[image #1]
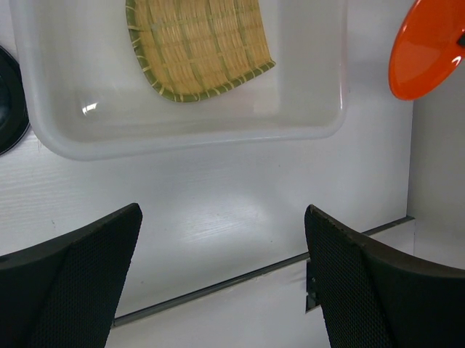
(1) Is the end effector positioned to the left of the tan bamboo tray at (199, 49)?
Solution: No.
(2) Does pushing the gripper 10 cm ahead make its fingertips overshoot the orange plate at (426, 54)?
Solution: No.
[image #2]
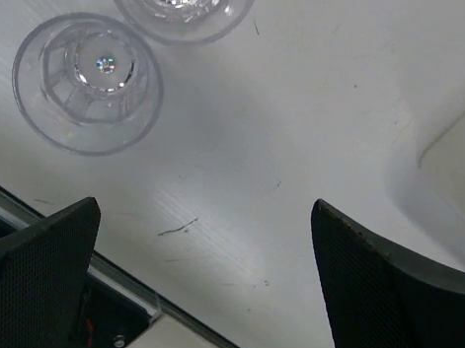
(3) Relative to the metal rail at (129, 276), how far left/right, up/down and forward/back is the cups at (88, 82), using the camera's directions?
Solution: 1.1 cm left; 17.8 cm up; 9.2 cm back.
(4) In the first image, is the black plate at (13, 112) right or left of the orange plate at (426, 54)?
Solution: Left.
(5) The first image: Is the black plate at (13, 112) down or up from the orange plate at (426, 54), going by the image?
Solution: Down.
